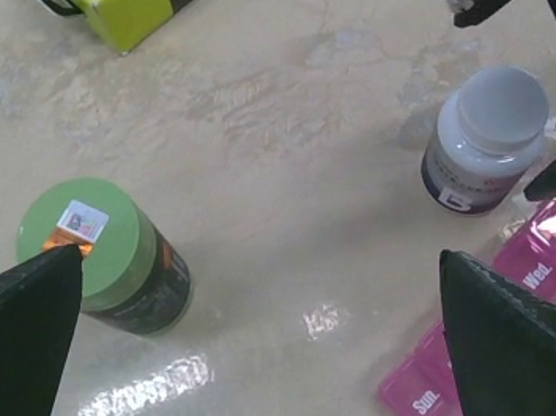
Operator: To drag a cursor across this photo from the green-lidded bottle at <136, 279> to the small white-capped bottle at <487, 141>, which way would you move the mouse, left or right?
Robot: right
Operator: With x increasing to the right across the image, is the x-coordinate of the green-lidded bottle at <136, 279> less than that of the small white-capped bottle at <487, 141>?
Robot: yes
